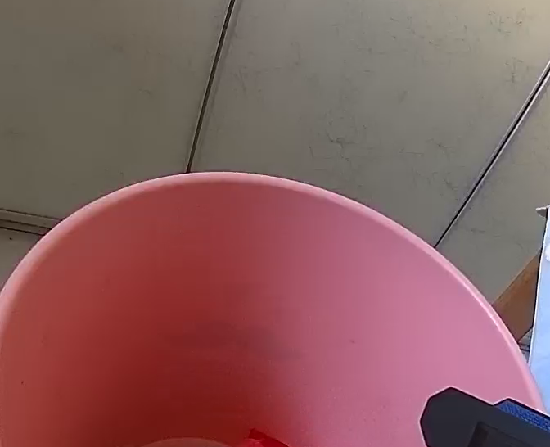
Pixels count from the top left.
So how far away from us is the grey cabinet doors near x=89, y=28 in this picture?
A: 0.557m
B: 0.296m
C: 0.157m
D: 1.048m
A: 0.557m
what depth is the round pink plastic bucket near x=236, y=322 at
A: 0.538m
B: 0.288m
B: 0.288m
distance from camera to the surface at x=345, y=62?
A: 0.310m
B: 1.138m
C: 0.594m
C: 0.594m
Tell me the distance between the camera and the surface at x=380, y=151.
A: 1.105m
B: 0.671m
B: 0.671m
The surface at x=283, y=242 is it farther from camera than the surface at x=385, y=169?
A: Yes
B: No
B: No
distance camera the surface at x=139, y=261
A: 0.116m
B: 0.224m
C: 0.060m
B: 0.224m
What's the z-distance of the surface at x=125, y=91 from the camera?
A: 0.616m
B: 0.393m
A: 0.616m
